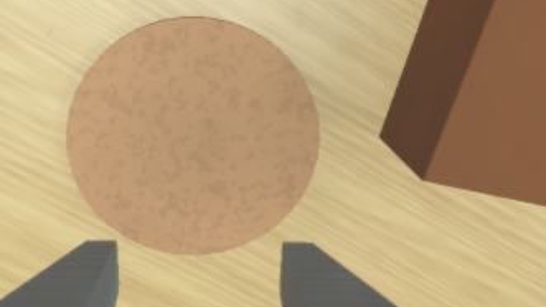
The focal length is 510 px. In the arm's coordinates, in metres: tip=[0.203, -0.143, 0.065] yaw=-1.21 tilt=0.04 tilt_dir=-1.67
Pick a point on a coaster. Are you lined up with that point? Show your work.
Coaster: pixel (192, 136)
Where the gripper would land: (196, 157)
Error right in the picture ~ -0.002 m
Error up in the picture ~ 0.009 m
Picture right, in the arm's axes = (cos(yaw), sin(yaw)) = (cos(-1.21), sin(-1.21)) = (0.353, -0.936)
Picture up, in the arm's axes = (-sin(yaw), cos(yaw)) = (0.936, 0.353)
Move = error right * picture right + error up * picture up = -0.002 * (0.353, -0.936) + 0.009 * (0.936, 0.353) = (0.008, 0.005) m
New position = tip + move = (0.203, -0.143) + (0.008, 0.005) = (0.211, -0.138) m
Length of the move = sqrt(0.008**2 + 0.005**2) = 0.009 m
Lined up (within 0.02 m)? 0.009 < 0.02, so yes
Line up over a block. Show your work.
Block: pixel (527, 10)
Where the gripper would land: (196, 157)
Error right in the picture ~ 0.098 m
Error up in the picture ~ 0.064 m
Picture right, in the arm's axes = (cos(yaw), sin(yaw)) = (cos(-1.21), sin(-1.21)) = (0.353, -0.936)
Picture up, in the arm's axes = (-sin(yaw), cos(yaw)) = (0.936, 0.353)
Move = error right * picture right + error up * picture up = 0.098 * (0.353, -0.936) + 0.064 * (0.936, 0.353) = (0.094, -0.069) m
New position = tip + move = (0.203, -0.143) + (0.094, -0.069) = (0.297, -0.212) m
Length of the move = sqrt(0.094**2 + (-0.069)**2) = 0.117 m
Lined up before the move (within 0.02 m)? 0.117 >= 0.02, so no
